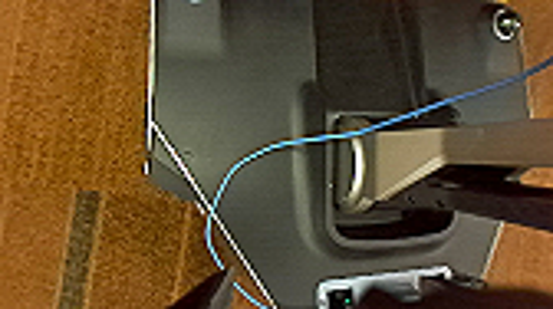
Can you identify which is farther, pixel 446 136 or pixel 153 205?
pixel 153 205

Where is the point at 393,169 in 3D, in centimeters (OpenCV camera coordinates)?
(11.9, 1.5, 30.5)

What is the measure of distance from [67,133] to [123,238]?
0.250 m

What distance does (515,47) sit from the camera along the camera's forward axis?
541 millimetres

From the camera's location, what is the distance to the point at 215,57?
402mm

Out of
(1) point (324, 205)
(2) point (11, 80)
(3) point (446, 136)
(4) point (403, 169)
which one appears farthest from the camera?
(2) point (11, 80)

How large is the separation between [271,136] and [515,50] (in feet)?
1.606

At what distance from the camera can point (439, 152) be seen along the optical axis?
0.265m

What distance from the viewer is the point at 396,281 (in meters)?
0.420

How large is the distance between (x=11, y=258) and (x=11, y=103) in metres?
0.310

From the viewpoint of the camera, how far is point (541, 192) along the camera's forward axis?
236mm

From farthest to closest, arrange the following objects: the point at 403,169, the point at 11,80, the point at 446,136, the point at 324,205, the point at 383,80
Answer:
the point at 11,80 > the point at 383,80 > the point at 324,205 > the point at 403,169 > the point at 446,136

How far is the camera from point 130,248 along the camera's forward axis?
65.1 cm

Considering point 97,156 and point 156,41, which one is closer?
point 156,41

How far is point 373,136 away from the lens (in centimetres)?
32.3

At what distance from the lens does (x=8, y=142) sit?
59.4 centimetres

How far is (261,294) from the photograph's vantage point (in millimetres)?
619

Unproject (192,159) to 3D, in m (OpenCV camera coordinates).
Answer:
(-0.107, 0.006, 0.380)

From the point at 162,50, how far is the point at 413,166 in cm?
33.0

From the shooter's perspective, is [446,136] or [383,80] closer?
[446,136]

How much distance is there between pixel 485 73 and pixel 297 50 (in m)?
0.348

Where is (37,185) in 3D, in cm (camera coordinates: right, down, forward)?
(-48.5, 6.3, 60.6)

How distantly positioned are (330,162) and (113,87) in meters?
0.516
